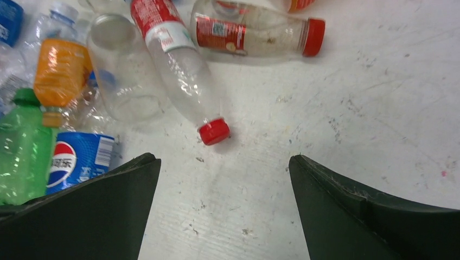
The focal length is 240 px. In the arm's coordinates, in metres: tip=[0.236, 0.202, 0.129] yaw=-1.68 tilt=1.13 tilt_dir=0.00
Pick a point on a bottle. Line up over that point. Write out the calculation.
Bottle: pixel (181, 64)
Where the gripper would land: (250, 171)
Gap right in the image ≈ -0.062 m
Gap up in the image ≈ 0.109 m
Image right, in the arm's axes = (cos(yaw), sin(yaw)) = (cos(-1.68), sin(-1.68)) = (-0.109, -0.994)
Image up, in the arm's axes = (-sin(yaw), cos(yaw)) = (0.994, -0.109)
Move = gap right * image right + gap up * image up = -0.062 * (-0.109, -0.994) + 0.109 * (0.994, -0.109) = (0.115, 0.050) m
Goal = tip + move = (0.236, 0.202) + (0.115, 0.050) = (0.351, 0.252) m
Length of the move = sqrt(0.115^2 + 0.050^2) = 0.125 m
Already lined up (within 0.02 m)? 0.125 >= 0.02, so no
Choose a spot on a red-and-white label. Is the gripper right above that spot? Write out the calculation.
Red-and-white label: pixel (219, 33)
Where the gripper would land: (250, 171)
Gap right in the image ≈ -0.024 m
Gap up in the image ≈ 0.147 m
Image right, in the arm's axes = (cos(yaw), sin(yaw)) = (cos(-1.68), sin(-1.68)) = (-0.109, -0.994)
Image up, in the arm's axes = (-sin(yaw), cos(yaw)) = (0.994, -0.109)
Move = gap right * image right + gap up * image up = -0.024 * (-0.109, -0.994) + 0.147 * (0.994, -0.109) = (0.149, 0.008) m
Goal = tip + move = (0.236, 0.202) + (0.149, 0.008) = (0.385, 0.210) m
Length of the move = sqrt(0.149^2 + 0.008^2) = 0.149 m
Lined up (within 0.02 m)? 0.149 >= 0.02, so no
